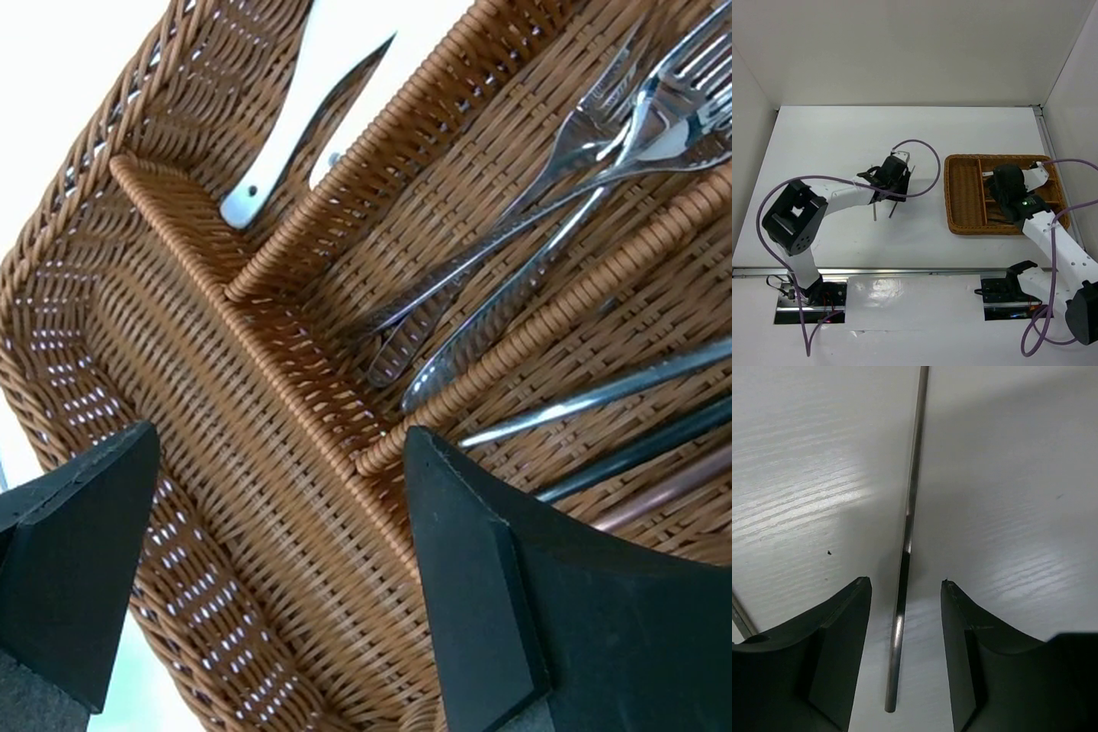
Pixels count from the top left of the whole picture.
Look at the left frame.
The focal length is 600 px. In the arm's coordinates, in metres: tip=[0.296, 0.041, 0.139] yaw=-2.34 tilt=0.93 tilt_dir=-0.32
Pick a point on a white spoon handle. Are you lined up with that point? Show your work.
White spoon handle: pixel (286, 140)
Spot straight below the gripper: (431, 394)
Gap right in the picture ≈ -0.066 m
Gap up in the picture ≈ 0.111 m
Picture right, in the arm's axes = (cos(yaw), sin(yaw)) = (cos(-2.34), sin(-2.34)) = (-0.696, -0.718)
Picture up, in the arm's axes = (-sin(yaw), cos(yaw)) = (0.718, -0.696)
Move = gap right · picture right + gap up · picture up = -0.066 · (-0.696, -0.718) + 0.111 · (0.718, -0.696) = (0.126, -0.030) m
Goal = tip + move = (0.296, 0.041) + (0.126, -0.030) = (0.422, 0.011) m
Length of the move = √(0.126² + (-0.030)²) = 0.130 m
Lined up (within 0.02 m)? 0.130 ≥ 0.02, so no
